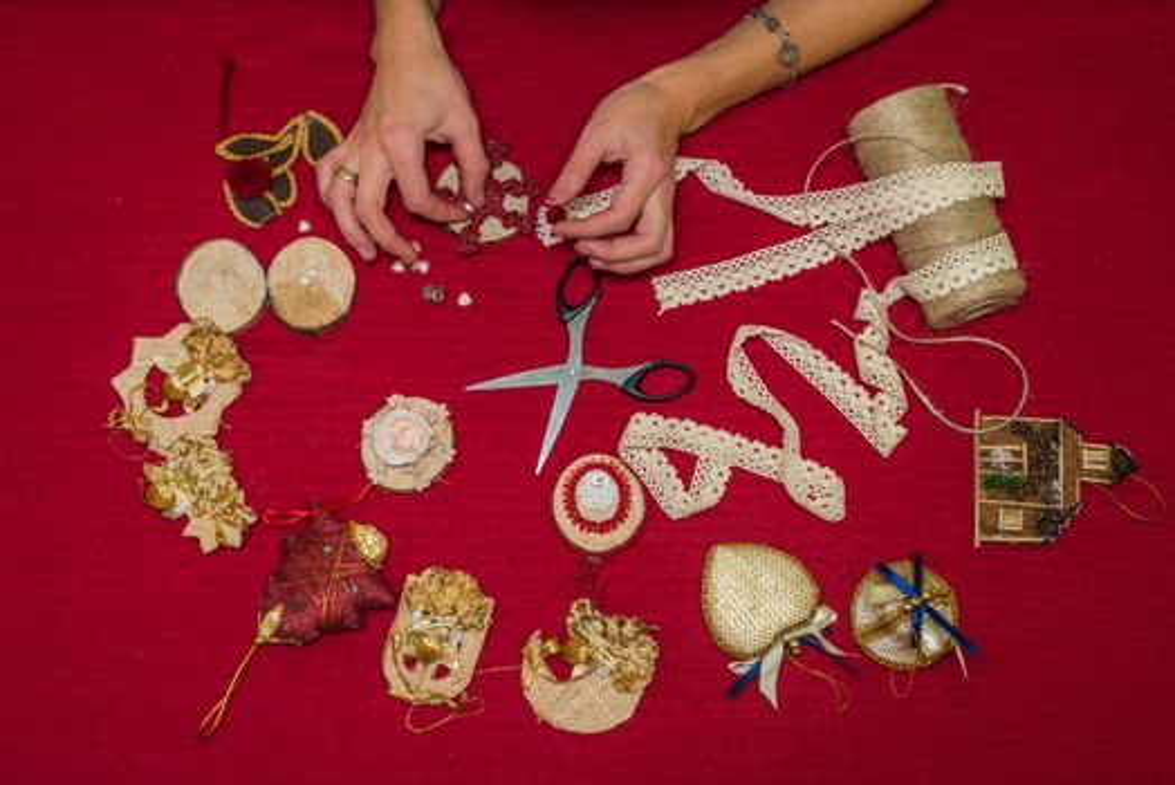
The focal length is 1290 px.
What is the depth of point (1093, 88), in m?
1.00
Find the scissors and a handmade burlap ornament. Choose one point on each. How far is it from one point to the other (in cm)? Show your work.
Scissors: pixel (581, 371), depth ~ 92.7 cm
Handmade burlap ornament: pixel (315, 590), depth ~ 88.5 cm
Offset across the image ~ 23.8 cm
Depth offset = 92.7 - 88.5 = 4.2 cm
Total distance = sqrt(offset across the image**2 + depth offset**2) = sqrt(23.8**2 + 4.2**2) = 24.2 cm
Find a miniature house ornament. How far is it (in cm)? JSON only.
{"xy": [1039, 476], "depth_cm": 91.9}
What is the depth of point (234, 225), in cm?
96.4
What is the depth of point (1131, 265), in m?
0.97
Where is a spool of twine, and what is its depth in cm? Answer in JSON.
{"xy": [947, 227], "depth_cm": 91.3}
